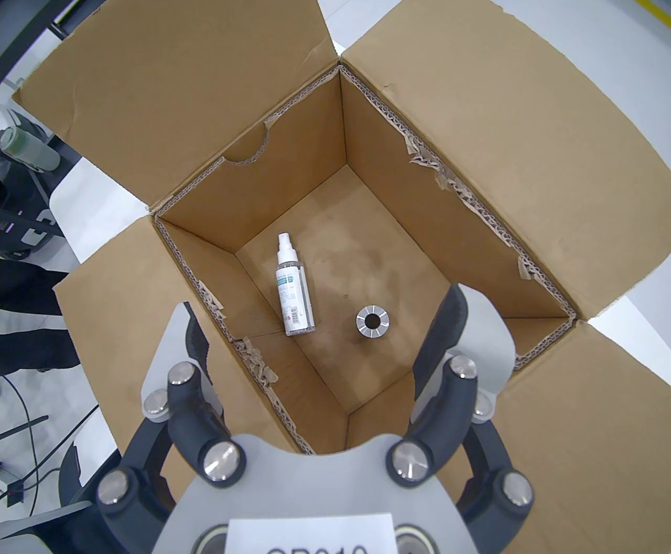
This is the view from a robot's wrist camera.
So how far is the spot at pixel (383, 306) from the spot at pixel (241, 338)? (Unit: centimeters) 19.5
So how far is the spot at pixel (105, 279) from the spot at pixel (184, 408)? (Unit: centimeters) 22.8
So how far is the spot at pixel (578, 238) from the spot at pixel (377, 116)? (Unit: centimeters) 19.3
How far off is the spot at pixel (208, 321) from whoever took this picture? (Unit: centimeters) 21.2
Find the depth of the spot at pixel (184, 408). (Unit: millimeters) 69
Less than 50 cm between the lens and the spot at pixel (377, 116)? Yes.
